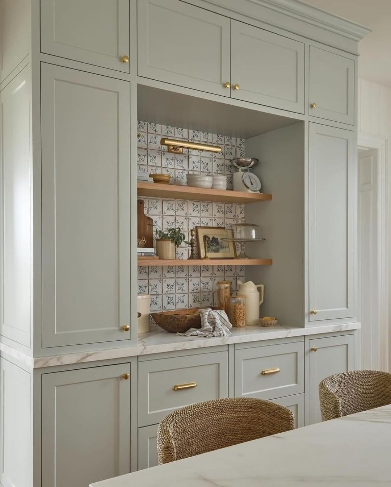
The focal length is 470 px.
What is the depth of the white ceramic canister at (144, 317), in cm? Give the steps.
Opposite edges: (143, 294), (143, 334)
Actual size ≈ 21.9 cm
Size in pixels = 334 − 294 = 40 px
Distance from the camera = focal length × actual size ÷ size in pixels = 470 × 21.9 ÷ 40 = 257.3 cm
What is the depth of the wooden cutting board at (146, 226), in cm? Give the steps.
Opposite edges: (143, 200), (143, 247)
Actual size ≈ 27.1 cm
Size in pixels = 247 − 200 = 47 px
Distance from the camera = focal length × actual size ÷ size in pixels = 470 × 27.1 ÷ 47 = 271.0 cm
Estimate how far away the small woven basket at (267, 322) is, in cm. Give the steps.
Opposite edges: (259, 322), (277, 321)
Actual size ≈ 10.9 cm
Size in pixels = √((277 − 259)² + (322 − 321)²) = 18 px
Distance from the camera = focal length × actual size ÷ size in pixels = 470 × 10.9 ÷ 18 = 284.6 cm
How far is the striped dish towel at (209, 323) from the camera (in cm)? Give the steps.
Opposite edges: (177, 333), (229, 335)
Actual size ≈ 28.5 cm
Size in pixels = √((229 − 177)² + (335 − 333)²) = 52 px
Distance from the camera = focal length × actual size ÷ size in pixels = 470 × 28.5 ÷ 52 = 257.6 cm
